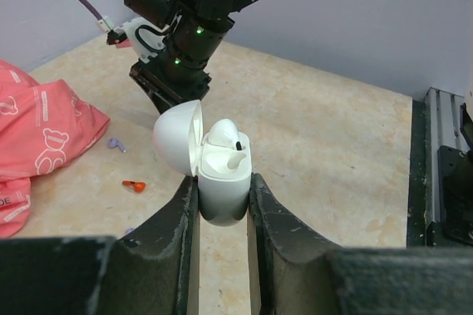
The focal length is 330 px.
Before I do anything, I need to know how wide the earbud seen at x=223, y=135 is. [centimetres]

That'd be about 1.2cm.

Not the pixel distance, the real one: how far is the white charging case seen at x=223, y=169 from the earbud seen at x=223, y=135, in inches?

About 0.7in.

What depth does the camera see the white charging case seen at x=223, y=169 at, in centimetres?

Roughly 12.1cm from the viewpoint.

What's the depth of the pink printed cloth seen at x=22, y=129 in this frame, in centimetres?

The camera is 41.6cm from the pink printed cloth seen at x=22, y=129.

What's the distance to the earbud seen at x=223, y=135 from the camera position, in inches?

Somewhere near 5.3in.

